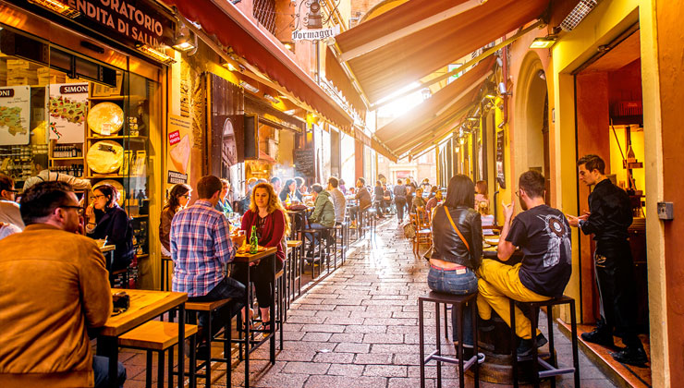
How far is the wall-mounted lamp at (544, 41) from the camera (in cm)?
469.5
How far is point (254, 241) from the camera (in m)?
4.09
